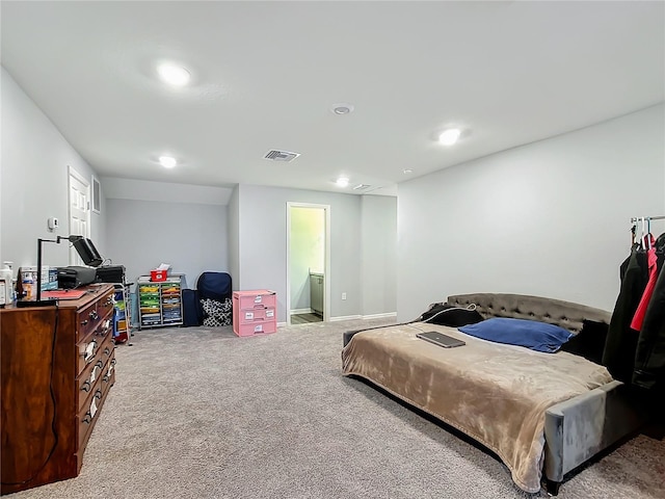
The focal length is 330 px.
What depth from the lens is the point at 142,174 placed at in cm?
495

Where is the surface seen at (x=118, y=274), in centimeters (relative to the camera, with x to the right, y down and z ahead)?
(-294, 35, 459)

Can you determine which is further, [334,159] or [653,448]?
[334,159]

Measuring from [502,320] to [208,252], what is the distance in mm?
5211

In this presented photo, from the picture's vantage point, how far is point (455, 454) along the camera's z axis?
2.15m

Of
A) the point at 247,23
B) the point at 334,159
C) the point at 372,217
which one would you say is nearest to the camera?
the point at 247,23

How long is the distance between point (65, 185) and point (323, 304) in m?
4.31

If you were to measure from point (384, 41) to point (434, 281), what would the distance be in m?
3.44

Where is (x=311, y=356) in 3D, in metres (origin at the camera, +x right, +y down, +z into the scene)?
(-0.27, 1.34, 4.20)

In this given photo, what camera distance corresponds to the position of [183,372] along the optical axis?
3.61 metres

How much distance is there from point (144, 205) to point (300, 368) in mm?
4340

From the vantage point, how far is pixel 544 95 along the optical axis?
242cm

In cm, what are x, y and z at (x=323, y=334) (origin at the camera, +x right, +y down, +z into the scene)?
(-14, 136, 533)

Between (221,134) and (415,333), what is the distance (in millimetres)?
2747

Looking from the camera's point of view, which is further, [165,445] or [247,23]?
[165,445]

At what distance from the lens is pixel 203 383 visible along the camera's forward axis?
3320 mm

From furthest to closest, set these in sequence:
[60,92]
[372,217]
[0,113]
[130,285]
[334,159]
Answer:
[372,217] → [130,285] → [334,159] → [60,92] → [0,113]

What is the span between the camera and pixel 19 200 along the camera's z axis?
2260mm

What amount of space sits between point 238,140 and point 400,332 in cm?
257

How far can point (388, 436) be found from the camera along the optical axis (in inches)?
93.0

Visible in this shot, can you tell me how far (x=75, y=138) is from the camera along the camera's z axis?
11.0 ft

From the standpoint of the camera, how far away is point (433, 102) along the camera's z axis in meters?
2.54

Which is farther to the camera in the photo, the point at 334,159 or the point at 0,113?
the point at 334,159
